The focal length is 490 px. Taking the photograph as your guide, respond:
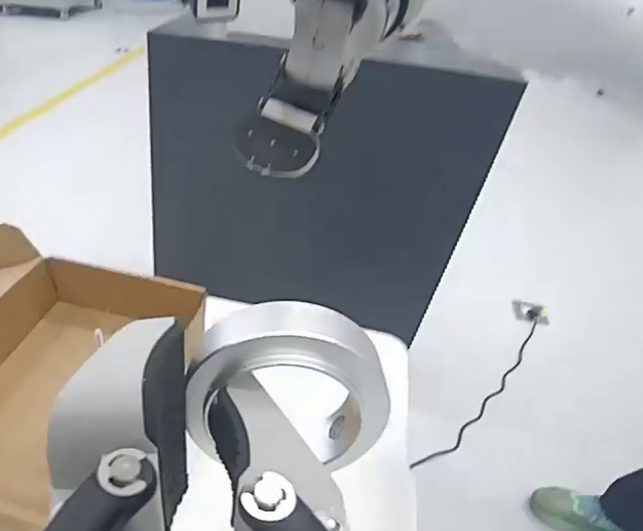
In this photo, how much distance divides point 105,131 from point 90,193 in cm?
80.1

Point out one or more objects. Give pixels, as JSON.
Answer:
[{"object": "silver metal ring", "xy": [284, 379]}]

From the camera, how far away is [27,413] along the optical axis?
44.1 cm

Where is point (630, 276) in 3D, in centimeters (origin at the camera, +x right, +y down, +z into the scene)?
(133.4, 6.6, 251.2)

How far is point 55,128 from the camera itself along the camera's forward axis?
9.593ft

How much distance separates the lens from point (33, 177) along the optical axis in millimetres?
2387

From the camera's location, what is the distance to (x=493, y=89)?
1.063 metres

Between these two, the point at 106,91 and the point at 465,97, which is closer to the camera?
the point at 465,97

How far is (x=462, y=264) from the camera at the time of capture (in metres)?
2.325

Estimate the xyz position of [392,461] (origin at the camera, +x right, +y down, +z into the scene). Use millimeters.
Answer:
(75, 197, 502)

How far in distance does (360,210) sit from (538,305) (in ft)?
4.091

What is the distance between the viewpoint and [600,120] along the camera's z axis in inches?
175.68

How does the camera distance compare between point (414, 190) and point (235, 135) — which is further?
point (414, 190)

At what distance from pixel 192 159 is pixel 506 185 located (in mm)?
2331

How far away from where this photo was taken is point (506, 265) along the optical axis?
7.820 feet

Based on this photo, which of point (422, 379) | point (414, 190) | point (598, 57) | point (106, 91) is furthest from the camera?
point (106, 91)

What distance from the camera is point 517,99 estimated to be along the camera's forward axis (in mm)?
1070

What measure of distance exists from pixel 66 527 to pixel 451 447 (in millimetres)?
1557
